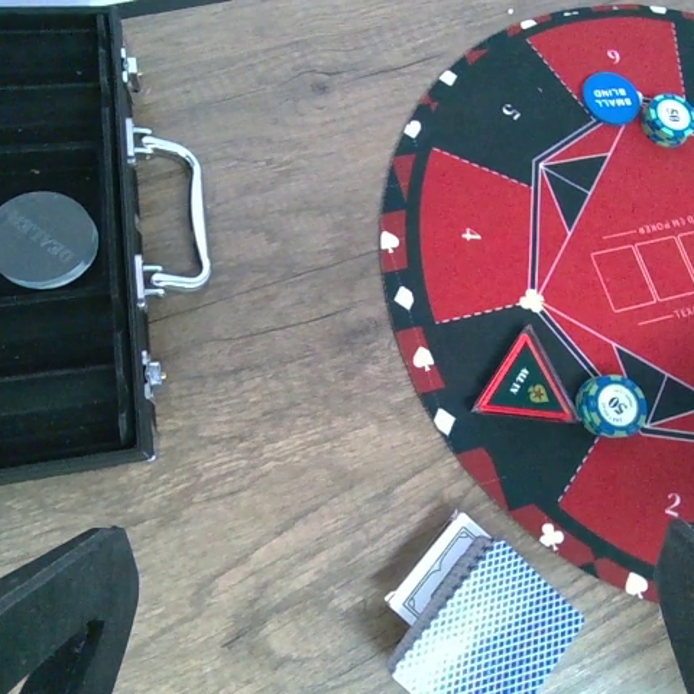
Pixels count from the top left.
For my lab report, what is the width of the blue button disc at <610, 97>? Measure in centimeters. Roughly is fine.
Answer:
The breadth of the blue button disc at <610, 97> is about 5 cm.
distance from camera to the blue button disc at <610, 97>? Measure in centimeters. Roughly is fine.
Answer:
The camera sees the blue button disc at <610, 97> at a depth of 45 cm.
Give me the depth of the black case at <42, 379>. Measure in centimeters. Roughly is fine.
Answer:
The z-distance from the camera to the black case at <42, 379> is 31 cm.
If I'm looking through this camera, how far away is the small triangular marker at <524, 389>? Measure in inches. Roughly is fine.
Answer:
The small triangular marker at <524, 389> sits 14 in from the camera.
